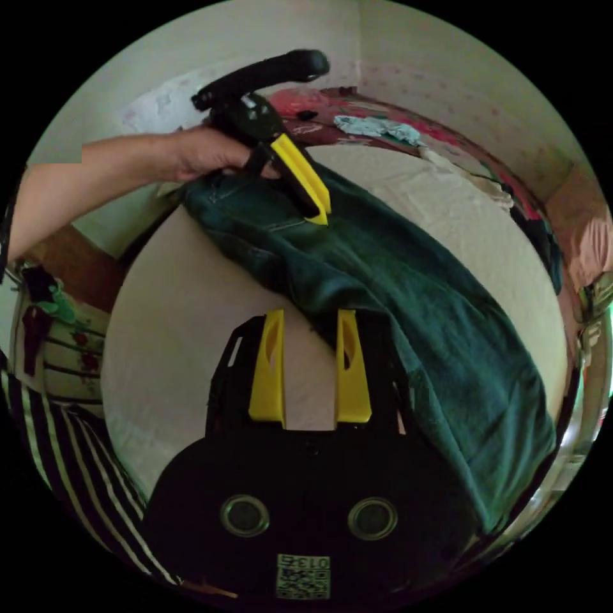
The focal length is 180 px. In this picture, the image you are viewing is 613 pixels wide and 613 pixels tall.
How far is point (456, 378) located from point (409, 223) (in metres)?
0.206

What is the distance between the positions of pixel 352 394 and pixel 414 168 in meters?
0.499

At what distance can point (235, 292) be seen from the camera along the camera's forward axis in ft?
0.685

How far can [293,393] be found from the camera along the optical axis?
0.169m

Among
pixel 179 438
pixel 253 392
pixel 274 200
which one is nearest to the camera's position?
pixel 253 392

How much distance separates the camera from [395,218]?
0.209 m

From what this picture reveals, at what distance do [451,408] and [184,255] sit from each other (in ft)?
1.363

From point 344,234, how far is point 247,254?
0.123 metres

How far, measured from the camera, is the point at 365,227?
216 mm

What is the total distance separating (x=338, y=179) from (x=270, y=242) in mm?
162

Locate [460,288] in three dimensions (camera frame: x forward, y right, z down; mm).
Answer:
(185, 202, -29)

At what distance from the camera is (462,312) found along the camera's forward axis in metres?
0.176

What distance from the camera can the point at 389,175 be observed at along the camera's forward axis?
0.283m

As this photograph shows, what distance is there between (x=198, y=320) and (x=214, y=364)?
61 millimetres

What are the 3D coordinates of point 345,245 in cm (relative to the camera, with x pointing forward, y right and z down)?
(20.5, 4.4, -7.9)

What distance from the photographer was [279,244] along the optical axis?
185 millimetres

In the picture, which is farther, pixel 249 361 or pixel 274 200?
pixel 274 200

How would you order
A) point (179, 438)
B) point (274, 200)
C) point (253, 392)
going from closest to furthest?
point (253, 392), point (179, 438), point (274, 200)

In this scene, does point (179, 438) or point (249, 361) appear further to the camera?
point (179, 438)

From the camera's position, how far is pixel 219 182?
0.756 ft

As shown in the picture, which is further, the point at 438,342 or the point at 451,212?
the point at 451,212

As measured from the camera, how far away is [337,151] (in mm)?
320

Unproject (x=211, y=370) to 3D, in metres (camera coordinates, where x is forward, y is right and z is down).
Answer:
(0.182, -0.111, 0.068)
